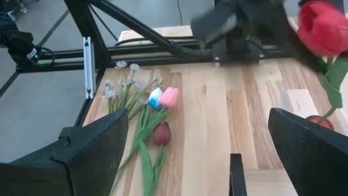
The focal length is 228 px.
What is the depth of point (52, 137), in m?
1.533
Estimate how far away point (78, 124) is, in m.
0.509
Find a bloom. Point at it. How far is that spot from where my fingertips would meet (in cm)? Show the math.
Where the fingertips would meet: pixel (199, 116), depth: about 10.9 cm
Bloom: pixel (323, 26), depth: about 18.2 cm
Ahead = object depth - fingertip depth = 18.2 - 10.9 = 7.3 cm
Right of the fingertips: about 10.8 cm
Down from the fingertips: about -6.0 cm
Distance = sqrt(ahead^2 + right^2 + down^2) = sqrt(7.3^2 + 10.8^2 + (-6.0)^2) = 14.4 cm
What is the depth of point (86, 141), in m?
0.070
